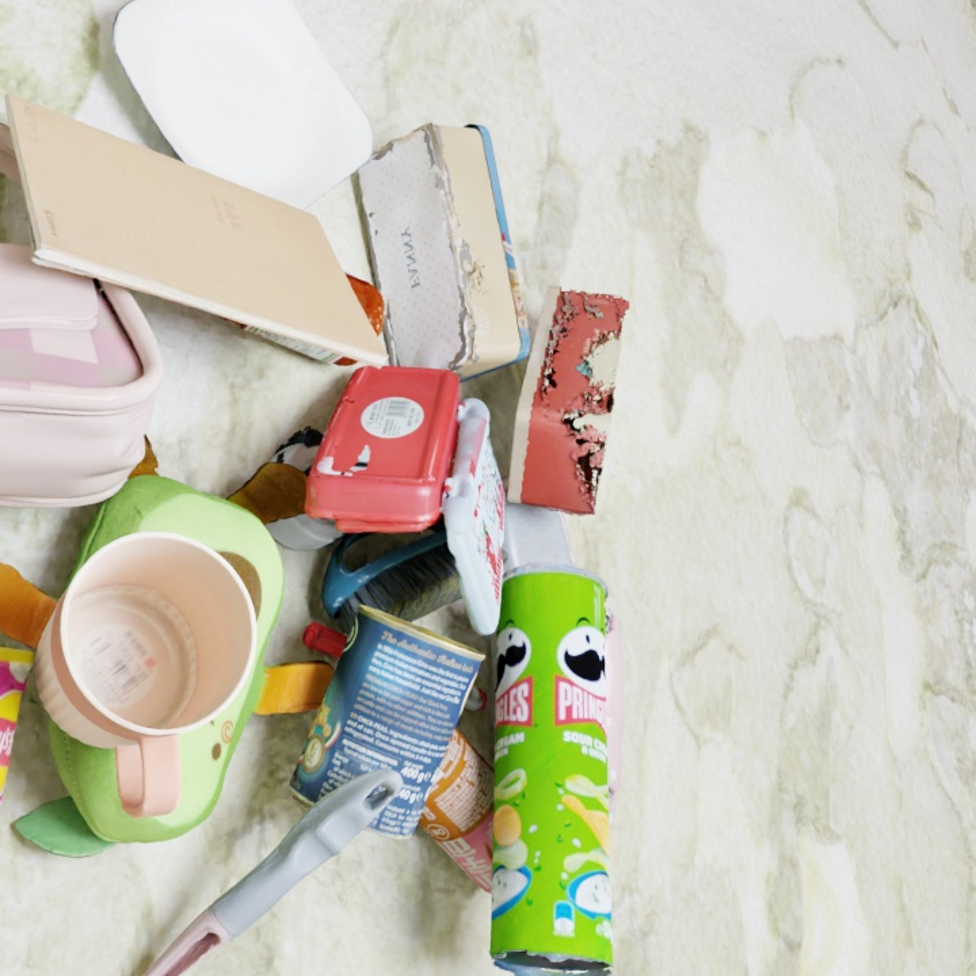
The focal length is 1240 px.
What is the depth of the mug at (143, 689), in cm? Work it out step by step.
Edge pixels: (245, 583), (119, 799)
Actual size ≈ 11.1 cm
Apparent size = √((245 - 119)² + (799 - 583)²) = 250 px
Depth = focal length · actual size / apparent size = 1240 · 11.1 / 250 = 55.1 cm
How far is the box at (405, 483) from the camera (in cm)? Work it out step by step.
Edge pixels: (481, 401), (481, 635)
Actual size ≈ 14.1 cm
Apparent size = 635 - 401 = 234 px
Depth = focal length · actual size / apparent size = 1240 · 14.1 / 234 = 74.7 cm
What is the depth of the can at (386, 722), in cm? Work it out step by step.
Edge pixels: (450, 641), (371, 829)
Actual size ≈ 11.4 cm
Apparent size = √((450 - 371)² + (829 - 641)²) = 204 px
Depth = focal length · actual size / apparent size = 1240 · 11.4 / 204 = 69.3 cm
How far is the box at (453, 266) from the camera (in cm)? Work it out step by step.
Edge pixels: (420, 126), (466, 378)
Actual size ≈ 17.5 cm
Apparent size = √((466 - 420)² + (378 - 126)²) = 256 px
Depth = focal length · actual size / apparent size = 1240 · 17.5 / 256 = 84.8 cm
